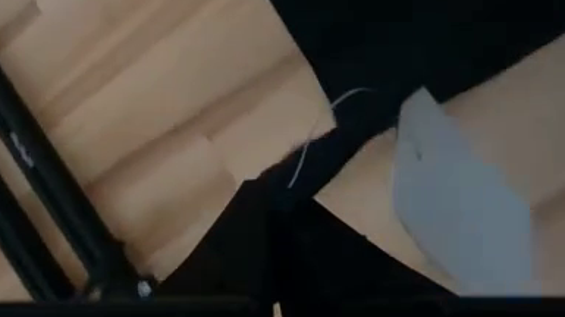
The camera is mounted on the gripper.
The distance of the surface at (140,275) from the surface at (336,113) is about 0.179 m.
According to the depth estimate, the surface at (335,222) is 0.086 m from the camera.
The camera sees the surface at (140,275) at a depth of 0.334 m.
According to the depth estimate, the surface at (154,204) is 0.325 m from the camera.
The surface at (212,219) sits 0.320 m from the camera.
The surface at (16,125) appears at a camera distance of 0.318 m.
